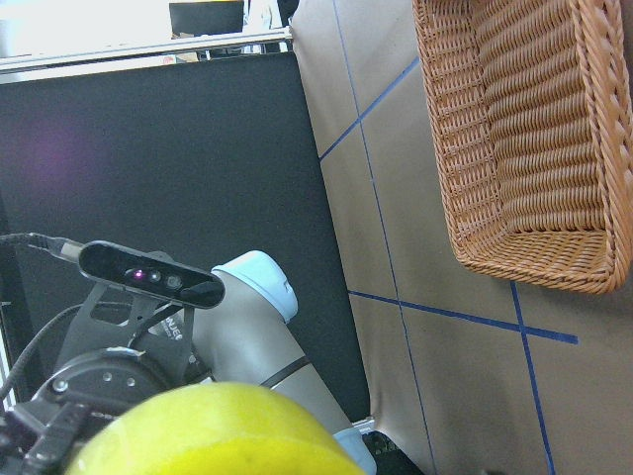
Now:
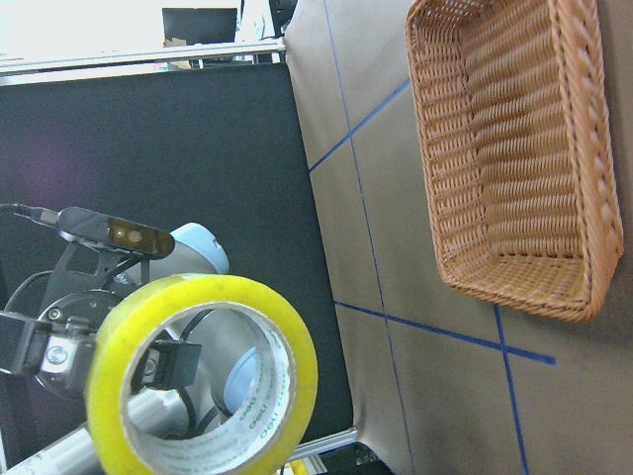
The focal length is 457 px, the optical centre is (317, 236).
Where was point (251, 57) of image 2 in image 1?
[259, 47]
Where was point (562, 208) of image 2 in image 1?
[581, 178]
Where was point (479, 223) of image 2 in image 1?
[493, 200]
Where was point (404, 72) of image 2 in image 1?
[412, 52]
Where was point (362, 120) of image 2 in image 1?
[371, 103]
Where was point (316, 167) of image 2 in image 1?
[326, 155]
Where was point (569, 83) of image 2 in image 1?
[586, 42]
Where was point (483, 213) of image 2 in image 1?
[497, 189]
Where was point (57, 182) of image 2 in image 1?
[69, 178]
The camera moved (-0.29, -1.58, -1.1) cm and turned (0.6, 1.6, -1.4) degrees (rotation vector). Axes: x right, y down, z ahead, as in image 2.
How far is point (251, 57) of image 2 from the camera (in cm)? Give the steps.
Match in image 1: (259, 47)
Lens distortion: small
Corrected for the turn = (259, 47) rotated by (-0.6, -1.6, 1.4) degrees = (251, 50)
Shift in y = 50 - 57 = -7 px, too small to triangulate
Depth ≈ 136.5 cm
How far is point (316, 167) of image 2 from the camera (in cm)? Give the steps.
Match in image 1: (326, 155)
Lens distortion: small
Corrected for the turn = (326, 155) rotated by (-0.6, -1.6, 1.4) degrees = (315, 160)
Shift in y = 160 - 167 = -7 px, too small to triangulate
Depth ≈ 130.0 cm
